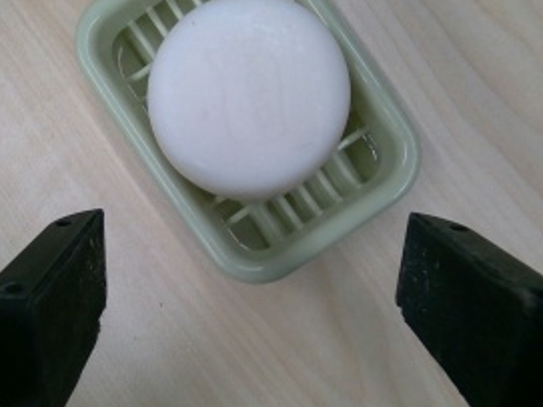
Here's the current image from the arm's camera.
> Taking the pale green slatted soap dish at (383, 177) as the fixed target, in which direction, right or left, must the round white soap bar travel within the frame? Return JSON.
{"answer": "right"}
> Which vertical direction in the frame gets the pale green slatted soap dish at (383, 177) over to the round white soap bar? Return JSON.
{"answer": "up"}
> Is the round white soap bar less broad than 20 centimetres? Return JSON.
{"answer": true}
